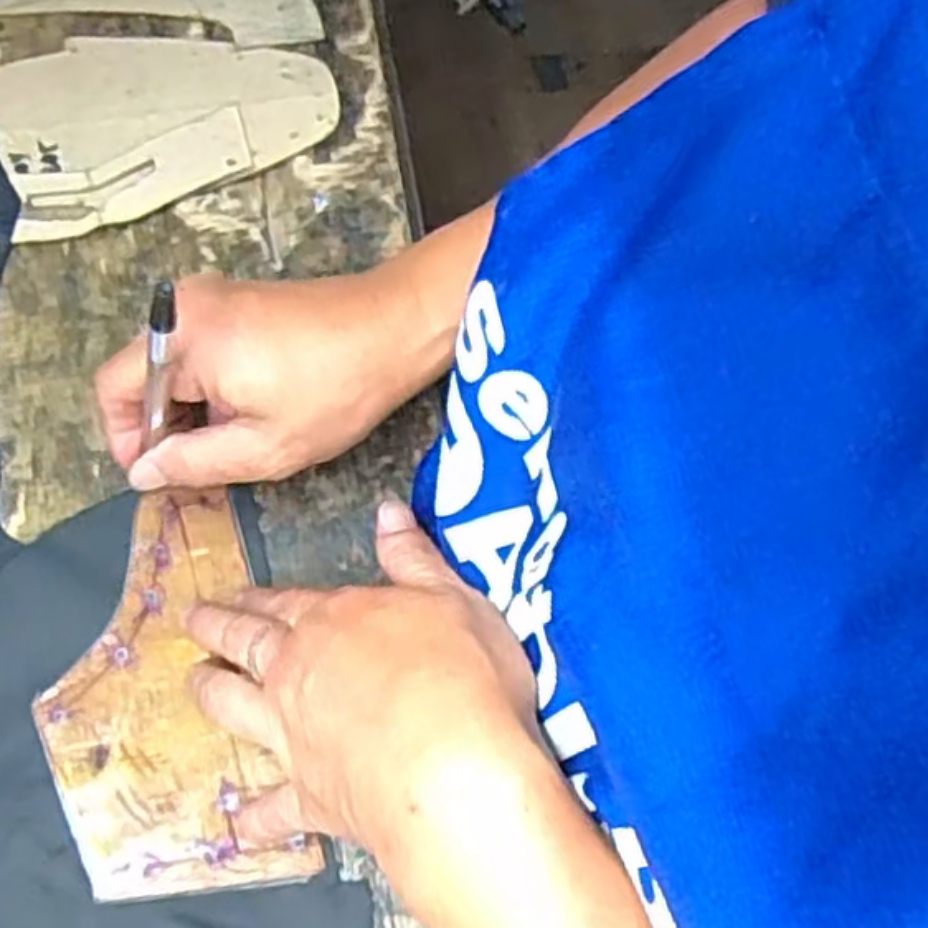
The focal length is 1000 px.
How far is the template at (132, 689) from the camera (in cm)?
35.3
